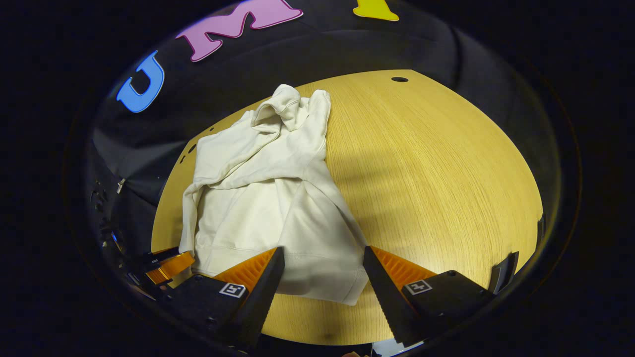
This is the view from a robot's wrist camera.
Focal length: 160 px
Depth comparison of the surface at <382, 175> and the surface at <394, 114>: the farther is the surface at <394, 114>.
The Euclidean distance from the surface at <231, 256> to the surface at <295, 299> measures 11.1 cm.
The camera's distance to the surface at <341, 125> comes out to 28.4 cm.
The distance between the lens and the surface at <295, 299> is 13.3 cm.
